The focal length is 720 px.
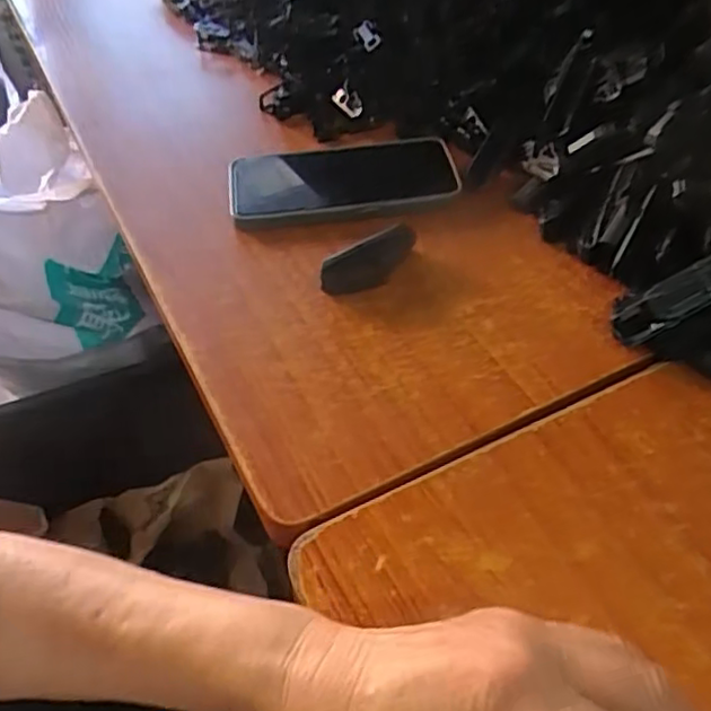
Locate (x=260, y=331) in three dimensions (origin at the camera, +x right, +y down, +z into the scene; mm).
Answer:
(-59, -15, 448)

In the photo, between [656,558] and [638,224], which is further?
[638,224]

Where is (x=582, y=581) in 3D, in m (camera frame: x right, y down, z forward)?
(0.106, 0.106, 0.331)

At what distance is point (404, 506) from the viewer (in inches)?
14.12

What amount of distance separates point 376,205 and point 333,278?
8.5 centimetres

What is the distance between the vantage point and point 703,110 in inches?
18.40

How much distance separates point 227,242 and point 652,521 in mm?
325

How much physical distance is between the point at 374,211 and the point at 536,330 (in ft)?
0.491

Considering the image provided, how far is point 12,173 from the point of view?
2.453 ft

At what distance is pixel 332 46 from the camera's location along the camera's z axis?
2.039ft

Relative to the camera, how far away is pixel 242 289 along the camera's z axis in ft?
1.552

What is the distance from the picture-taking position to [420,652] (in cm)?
25.5

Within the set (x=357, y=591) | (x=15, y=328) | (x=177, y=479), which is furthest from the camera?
(x=177, y=479)

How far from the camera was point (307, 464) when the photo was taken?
375 millimetres

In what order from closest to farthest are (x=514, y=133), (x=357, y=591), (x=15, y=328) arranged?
(x=357, y=591), (x=514, y=133), (x=15, y=328)

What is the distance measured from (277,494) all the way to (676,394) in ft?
0.756

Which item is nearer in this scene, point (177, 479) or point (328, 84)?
point (328, 84)

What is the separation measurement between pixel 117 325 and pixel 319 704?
628 millimetres

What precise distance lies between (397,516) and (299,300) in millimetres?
168

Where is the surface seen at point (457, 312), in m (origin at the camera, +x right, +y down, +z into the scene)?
(0.064, -0.027, 0.451)

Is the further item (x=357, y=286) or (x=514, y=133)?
(x=514, y=133)

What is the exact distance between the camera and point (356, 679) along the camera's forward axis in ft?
0.828

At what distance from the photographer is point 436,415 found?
0.398 meters
